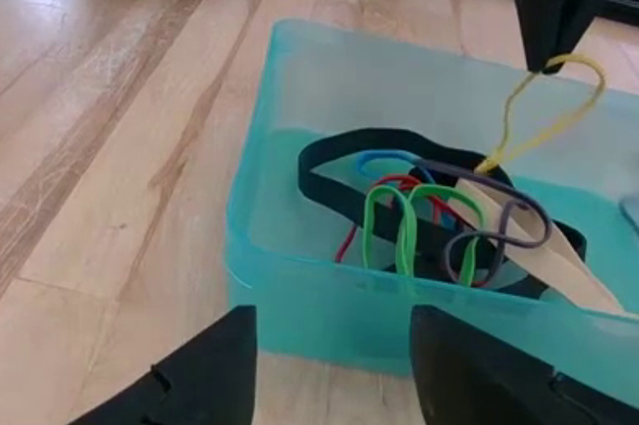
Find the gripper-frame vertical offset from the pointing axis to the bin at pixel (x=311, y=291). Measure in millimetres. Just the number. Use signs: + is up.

-30

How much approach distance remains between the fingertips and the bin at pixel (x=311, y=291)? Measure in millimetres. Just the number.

76

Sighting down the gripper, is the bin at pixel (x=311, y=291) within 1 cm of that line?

no

